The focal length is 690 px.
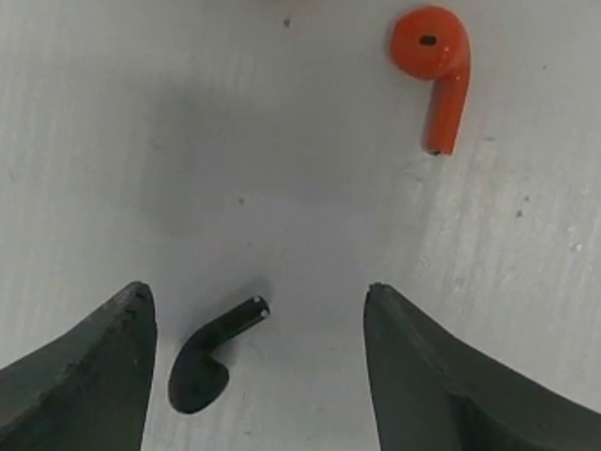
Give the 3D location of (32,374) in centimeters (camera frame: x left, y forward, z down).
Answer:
(3.7, 9.2, 2.0)

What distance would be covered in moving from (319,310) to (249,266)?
0.067ft

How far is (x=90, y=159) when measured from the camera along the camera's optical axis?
0.528 ft

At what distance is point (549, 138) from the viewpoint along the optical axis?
0.161 metres

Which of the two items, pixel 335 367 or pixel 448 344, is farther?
pixel 335 367

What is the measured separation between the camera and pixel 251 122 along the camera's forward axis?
159 mm

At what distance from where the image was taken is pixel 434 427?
94 mm

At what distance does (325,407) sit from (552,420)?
0.335ft

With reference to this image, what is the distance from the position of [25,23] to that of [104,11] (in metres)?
0.019

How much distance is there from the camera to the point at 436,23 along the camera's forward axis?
5.75 inches

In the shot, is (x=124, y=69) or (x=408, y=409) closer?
(x=408, y=409)

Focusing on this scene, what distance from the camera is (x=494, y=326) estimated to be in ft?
0.559

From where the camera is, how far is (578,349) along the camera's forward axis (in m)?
0.172

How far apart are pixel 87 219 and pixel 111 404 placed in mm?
67

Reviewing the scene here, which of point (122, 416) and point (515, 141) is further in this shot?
point (515, 141)

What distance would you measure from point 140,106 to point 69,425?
0.091m

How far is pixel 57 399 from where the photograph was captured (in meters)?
0.084

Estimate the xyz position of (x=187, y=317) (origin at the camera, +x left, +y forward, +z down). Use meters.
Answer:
(0.028, 0.169, 0.023)

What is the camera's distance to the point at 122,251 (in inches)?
6.52

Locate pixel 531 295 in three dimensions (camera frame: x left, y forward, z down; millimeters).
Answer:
(-56, 169, 17)

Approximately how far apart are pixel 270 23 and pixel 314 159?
0.033 meters
